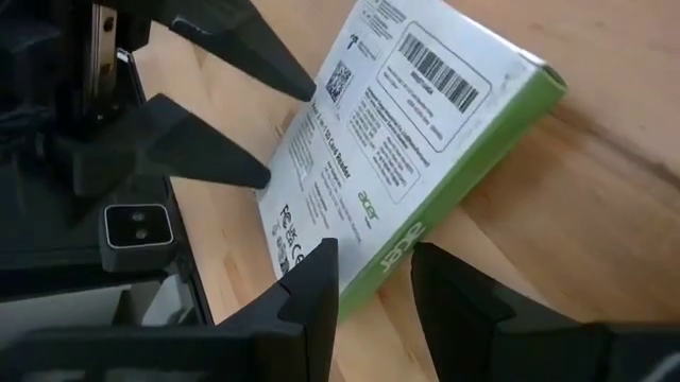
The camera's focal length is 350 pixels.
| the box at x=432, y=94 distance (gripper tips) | 5.0 cm |
